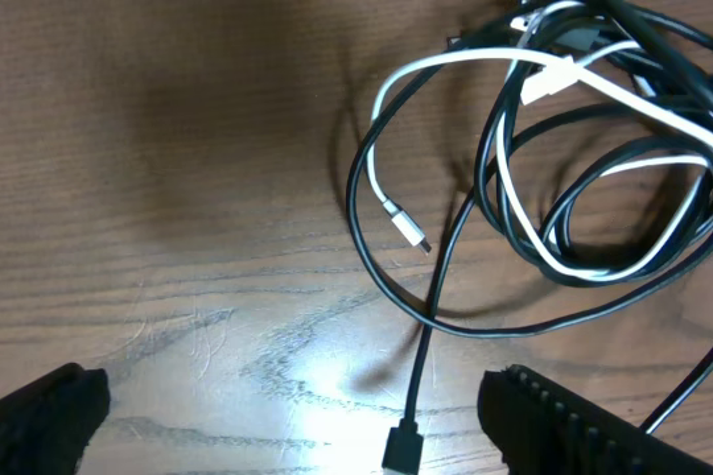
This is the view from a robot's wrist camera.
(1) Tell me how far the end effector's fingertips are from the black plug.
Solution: The black plug is located 13.8 centimetres from the end effector's fingertips.
